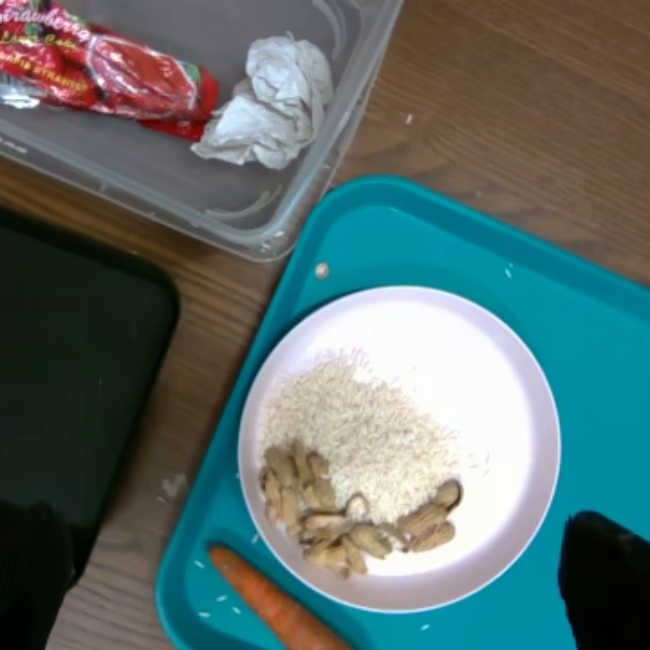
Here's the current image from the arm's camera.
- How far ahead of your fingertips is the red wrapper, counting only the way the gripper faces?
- 0.263 m
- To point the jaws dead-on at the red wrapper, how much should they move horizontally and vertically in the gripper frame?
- 0.142 m left, then 0.065 m up
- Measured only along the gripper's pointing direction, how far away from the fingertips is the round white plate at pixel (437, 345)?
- 0.239 m
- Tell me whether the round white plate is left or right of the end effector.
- right
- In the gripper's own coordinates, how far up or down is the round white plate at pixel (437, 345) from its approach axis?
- 0.092 m down
